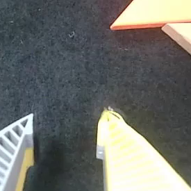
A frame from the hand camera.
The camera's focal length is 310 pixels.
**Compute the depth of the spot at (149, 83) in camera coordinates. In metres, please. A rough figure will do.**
0.16 m

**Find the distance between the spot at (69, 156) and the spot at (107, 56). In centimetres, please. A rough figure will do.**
5 cm

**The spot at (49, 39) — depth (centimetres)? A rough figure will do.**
15 cm

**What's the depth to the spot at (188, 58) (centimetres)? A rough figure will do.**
16 cm

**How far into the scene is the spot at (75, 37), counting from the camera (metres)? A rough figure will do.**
0.15 m

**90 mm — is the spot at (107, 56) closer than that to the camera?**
No

